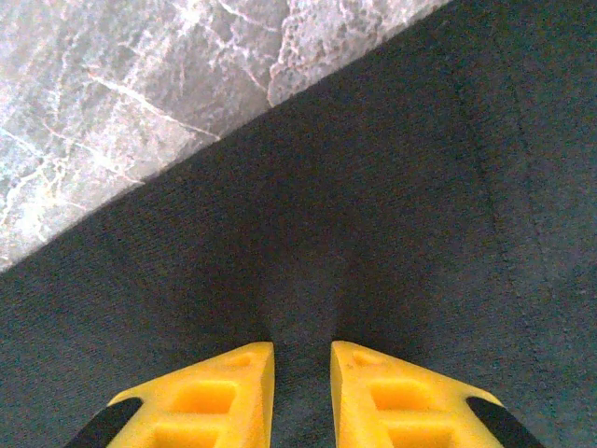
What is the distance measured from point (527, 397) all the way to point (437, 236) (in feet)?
0.190

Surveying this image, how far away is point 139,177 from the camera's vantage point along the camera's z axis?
7.4 cm

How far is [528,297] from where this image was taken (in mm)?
85

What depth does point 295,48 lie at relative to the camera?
0.065 m

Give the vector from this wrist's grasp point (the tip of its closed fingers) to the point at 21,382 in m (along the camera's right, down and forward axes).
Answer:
(-0.074, 0.007, 0.001)

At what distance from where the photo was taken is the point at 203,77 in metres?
0.066

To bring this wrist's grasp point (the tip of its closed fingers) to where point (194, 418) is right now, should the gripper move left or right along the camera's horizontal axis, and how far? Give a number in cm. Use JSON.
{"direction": "left", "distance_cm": 1.8}

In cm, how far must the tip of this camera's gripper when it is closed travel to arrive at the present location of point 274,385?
1.0

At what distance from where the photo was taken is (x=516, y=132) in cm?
7.1

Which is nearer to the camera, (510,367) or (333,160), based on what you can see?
(333,160)

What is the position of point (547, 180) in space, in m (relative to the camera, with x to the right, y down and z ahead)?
(0.050, -0.008, 0.074)

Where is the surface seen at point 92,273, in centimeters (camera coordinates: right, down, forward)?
(-4.7, 1.2, 8.2)

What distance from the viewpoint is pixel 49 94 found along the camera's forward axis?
0.220 ft

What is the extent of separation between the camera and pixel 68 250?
0.080 meters

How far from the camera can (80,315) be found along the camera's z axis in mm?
86

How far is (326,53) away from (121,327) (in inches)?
3.03

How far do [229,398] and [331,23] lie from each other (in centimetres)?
7.2

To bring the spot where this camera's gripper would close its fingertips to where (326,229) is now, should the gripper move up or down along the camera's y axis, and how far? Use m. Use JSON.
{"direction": "up", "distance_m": 0.033}

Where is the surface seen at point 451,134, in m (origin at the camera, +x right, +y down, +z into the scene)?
(0.029, -0.017, 0.071)

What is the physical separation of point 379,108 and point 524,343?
70 millimetres

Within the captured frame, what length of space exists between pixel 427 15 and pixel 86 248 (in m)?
0.083

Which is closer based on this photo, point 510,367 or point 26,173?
point 26,173

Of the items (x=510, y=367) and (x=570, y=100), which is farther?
(x=510, y=367)

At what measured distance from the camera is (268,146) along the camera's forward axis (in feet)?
0.234
